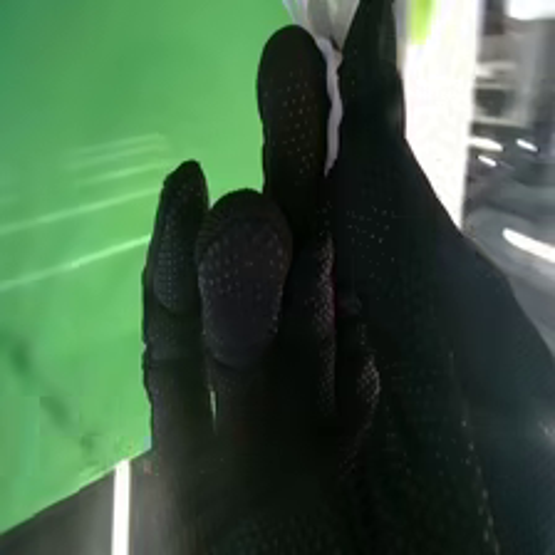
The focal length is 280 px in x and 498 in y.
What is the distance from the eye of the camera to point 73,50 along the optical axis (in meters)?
0.90

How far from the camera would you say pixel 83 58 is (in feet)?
3.00

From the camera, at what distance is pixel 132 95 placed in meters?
1.00

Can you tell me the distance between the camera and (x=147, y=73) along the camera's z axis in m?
1.01

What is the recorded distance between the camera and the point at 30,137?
0.90m

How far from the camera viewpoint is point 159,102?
1.05m

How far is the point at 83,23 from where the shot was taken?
89.2 centimetres
